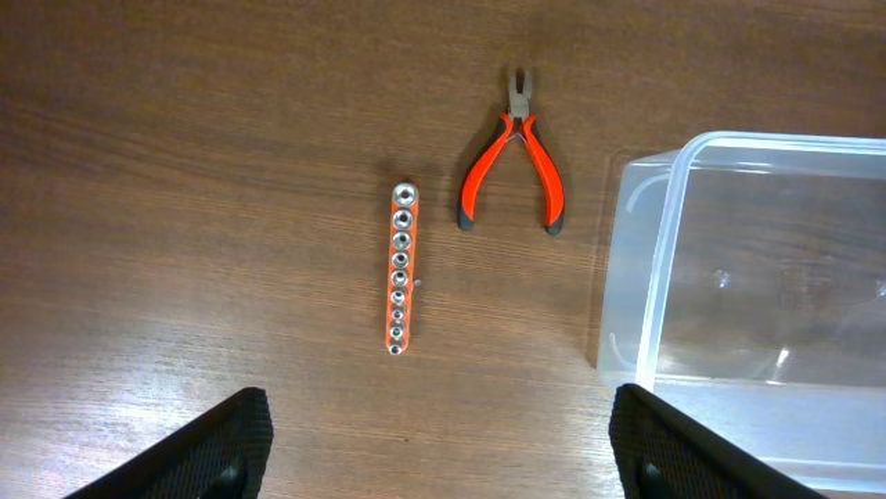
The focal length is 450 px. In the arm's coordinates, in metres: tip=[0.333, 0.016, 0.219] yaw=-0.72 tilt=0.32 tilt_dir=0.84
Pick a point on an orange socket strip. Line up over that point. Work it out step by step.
Orange socket strip: at (404, 200)
Spot straight below the gripper: (441, 252)
Gap right in the image ≈ -0.024 m
Gap up in the image ≈ 0.038 m
Image right, in the arm's axes = (cos(yaw), sin(yaw)) = (cos(-0.72), sin(-0.72)) = (0.752, -0.659)
Image up, in the arm's axes = (-sin(yaw), cos(yaw)) = (0.659, 0.752)
Move = gap right · image right + gap up · image up = -0.024 · (0.752, -0.659) + 0.038 · (0.659, 0.752) = (0.007, 0.044) m
Goal = tip + move = (0.333, 0.016) + (0.007, 0.044) = (0.340, 0.060) m
Distance to move = √(0.007² + 0.044²) = 0.045 m
Already lined up (within 0.02 m)? 0.045 ≥ 0.02, so no
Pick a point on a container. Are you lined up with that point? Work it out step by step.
Container: at (742, 327)
Spot straight below the gripper: (441, 252)
Gap right in the image ≈ 0.227 m
Gap up in the image ≈ -0.056 m
Image right, in the arm's axes = (cos(yaw), sin(yaw)) = (cos(-0.72), sin(-0.72)) = (0.752, -0.659)
Image up, in the arm's axes = (-sin(yaw), cos(yaw)) = (0.659, 0.752)
Move = gap right · image right + gap up · image up = 0.227 · (0.752, -0.659) + (-0.056) · (0.659, 0.752) = (0.134, -0.192) m
Goal = tip + move = (0.333, 0.016) + (0.134, -0.192) = (0.467, -0.176) m
Distance to move = √(0.134² + (-0.192)²) = 0.234 m
Lined up (within 0.02 m)? 0.234 ≥ 0.02, so no
